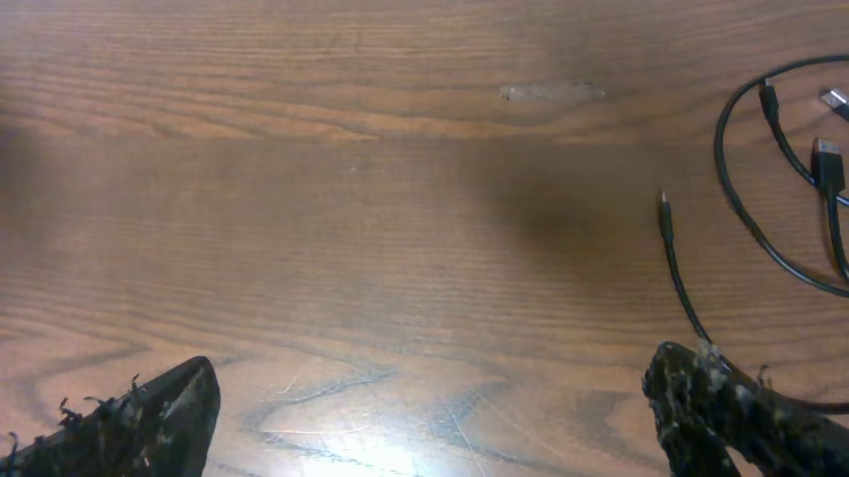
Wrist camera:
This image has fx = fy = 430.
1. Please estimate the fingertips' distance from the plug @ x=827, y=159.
367 millimetres
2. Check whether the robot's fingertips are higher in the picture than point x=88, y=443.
yes
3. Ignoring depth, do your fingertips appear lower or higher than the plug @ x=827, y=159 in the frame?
lower
